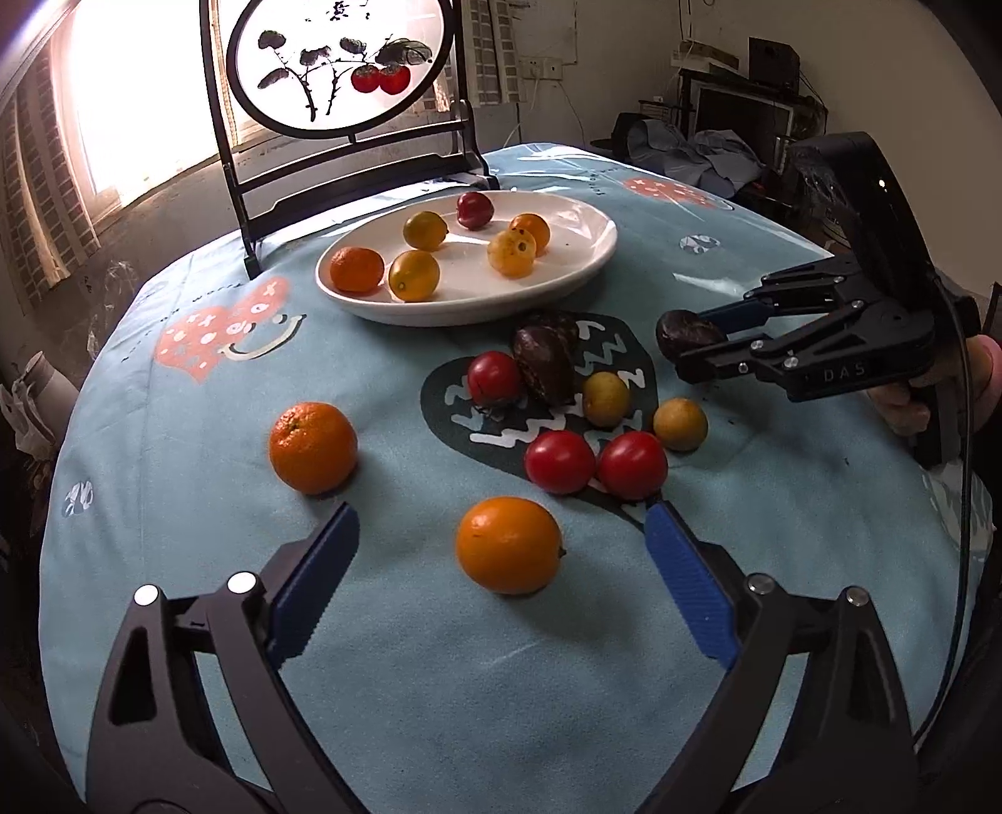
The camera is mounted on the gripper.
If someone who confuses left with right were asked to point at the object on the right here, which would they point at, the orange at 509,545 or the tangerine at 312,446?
The tangerine

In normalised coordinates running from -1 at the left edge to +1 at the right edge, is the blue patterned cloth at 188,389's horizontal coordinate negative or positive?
Negative

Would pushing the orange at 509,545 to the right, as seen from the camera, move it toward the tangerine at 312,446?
No

